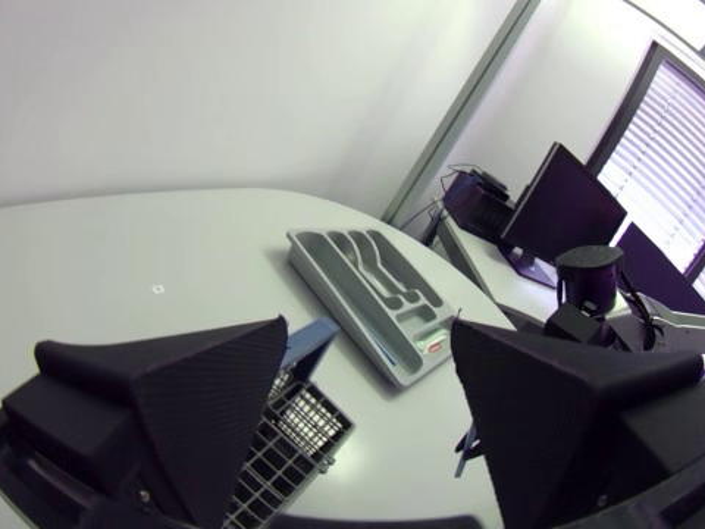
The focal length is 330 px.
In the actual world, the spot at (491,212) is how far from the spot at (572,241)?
about 42.4 centimetres
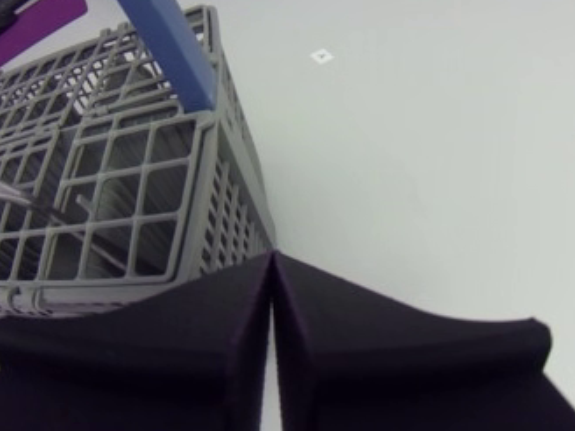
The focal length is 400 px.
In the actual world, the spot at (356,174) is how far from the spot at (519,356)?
about 22.1 centimetres
